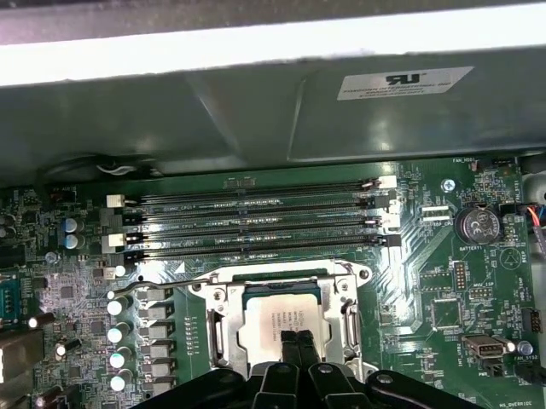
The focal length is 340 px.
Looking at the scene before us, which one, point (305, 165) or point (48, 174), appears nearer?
point (48, 174)

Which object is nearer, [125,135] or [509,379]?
[125,135]

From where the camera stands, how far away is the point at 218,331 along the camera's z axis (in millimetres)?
184

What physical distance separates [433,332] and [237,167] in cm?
14.4

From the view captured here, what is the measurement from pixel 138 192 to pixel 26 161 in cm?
5.7

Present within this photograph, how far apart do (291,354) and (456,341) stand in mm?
113

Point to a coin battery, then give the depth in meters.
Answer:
(476, 223), 0.185 meters

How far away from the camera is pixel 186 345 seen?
18.9 cm

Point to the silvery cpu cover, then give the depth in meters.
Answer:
[281, 274], 0.189 meters

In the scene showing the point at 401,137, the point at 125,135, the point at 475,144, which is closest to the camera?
the point at 125,135

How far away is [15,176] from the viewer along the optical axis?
0.560 ft

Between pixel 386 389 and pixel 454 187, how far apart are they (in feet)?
0.432

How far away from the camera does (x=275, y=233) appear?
0.190 meters

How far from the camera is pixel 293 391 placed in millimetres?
95

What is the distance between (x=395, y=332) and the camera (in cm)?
18.9

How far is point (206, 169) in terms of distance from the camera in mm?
192

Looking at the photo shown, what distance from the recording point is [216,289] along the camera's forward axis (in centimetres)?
18.4

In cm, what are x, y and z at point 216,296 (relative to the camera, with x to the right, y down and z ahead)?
(-3.0, 4.8, 18.5)

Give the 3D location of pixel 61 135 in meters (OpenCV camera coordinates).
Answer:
(-0.074, -0.026, 0.118)
